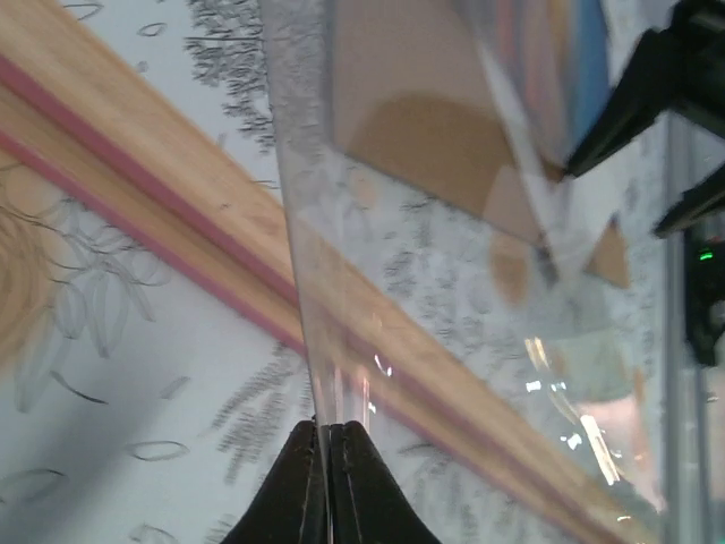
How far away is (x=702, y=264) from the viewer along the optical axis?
52.8cm

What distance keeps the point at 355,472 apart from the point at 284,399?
63 millimetres

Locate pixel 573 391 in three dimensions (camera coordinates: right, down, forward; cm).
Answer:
(11.6, 6.6, 28.0)

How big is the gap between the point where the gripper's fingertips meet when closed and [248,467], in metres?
0.035

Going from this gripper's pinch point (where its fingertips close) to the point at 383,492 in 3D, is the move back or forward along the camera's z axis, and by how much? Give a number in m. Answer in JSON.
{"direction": "back", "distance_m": 0.031}

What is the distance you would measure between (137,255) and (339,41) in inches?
4.15

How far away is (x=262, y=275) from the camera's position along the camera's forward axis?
0.113 metres

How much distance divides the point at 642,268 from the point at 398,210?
1.091 ft

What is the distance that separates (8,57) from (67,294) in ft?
0.143

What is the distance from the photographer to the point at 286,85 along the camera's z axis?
0.146 metres

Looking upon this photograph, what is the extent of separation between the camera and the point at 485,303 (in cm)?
21.8

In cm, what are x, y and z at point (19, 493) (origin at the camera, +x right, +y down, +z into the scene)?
(-6.1, 4.0, 8.2)

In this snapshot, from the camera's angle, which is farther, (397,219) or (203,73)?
(397,219)

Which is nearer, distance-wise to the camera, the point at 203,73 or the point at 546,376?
the point at 203,73

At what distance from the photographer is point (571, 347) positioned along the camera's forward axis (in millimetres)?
285

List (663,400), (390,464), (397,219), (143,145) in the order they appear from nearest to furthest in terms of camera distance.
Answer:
(143,145) → (390,464) → (397,219) → (663,400)

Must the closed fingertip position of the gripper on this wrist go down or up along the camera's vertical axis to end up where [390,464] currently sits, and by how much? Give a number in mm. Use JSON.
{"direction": "down", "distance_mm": 27}

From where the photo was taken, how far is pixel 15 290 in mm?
86

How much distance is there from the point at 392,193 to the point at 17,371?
0.129 meters

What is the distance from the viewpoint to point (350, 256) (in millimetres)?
157

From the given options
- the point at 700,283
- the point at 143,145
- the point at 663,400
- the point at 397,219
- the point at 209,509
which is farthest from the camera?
the point at 700,283

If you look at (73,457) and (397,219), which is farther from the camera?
(397,219)

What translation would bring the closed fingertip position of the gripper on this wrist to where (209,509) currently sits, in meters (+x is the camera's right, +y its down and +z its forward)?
(-0.028, 0.020, 0.014)

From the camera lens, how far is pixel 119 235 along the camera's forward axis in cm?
10.2

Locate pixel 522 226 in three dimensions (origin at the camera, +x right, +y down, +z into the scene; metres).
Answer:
(0.080, -0.023, 0.256)

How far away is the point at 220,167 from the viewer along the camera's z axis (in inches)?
3.97

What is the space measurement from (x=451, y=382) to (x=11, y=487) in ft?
0.379
